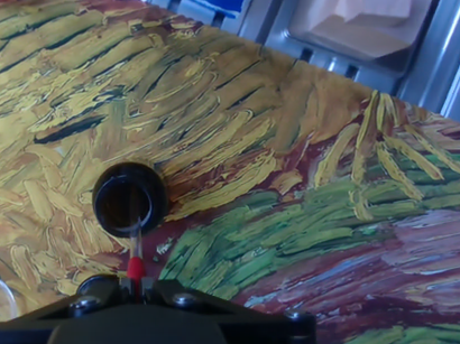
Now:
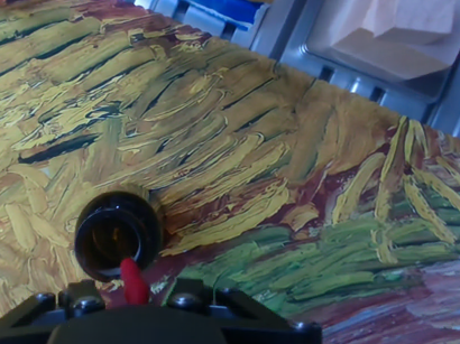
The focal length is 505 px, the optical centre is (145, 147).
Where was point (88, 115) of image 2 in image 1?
[94, 99]
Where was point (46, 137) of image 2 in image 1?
[58, 119]
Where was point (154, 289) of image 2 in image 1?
[160, 250]
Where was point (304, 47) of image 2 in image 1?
[286, 32]
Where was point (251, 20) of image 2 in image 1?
[239, 9]
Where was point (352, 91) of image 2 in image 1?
[329, 69]
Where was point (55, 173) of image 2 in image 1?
[67, 151]
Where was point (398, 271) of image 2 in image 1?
[373, 226]
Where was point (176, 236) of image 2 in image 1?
[178, 204]
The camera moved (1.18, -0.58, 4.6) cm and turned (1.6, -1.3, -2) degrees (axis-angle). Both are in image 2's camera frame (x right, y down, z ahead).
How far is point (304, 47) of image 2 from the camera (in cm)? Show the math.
In image 1: (286, 32)
Lens distortion: small
Corrected for the turn = (286, 32) rotated by (-1.6, 1.3, 2) degrees = (301, 51)
Parallax in y = 51 − 47 = 4 px, too small to triangulate
Depth ≈ 37.9 cm
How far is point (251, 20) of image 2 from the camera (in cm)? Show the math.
In image 1: (239, 9)
Lens distortion: small
Corrected for the turn = (239, 9) rotated by (-1.6, 1.3, 2) degrees = (255, 27)
Parallax in y = 27 − 20 = 7 px, too small to triangulate
Depth ≈ 36.3 cm
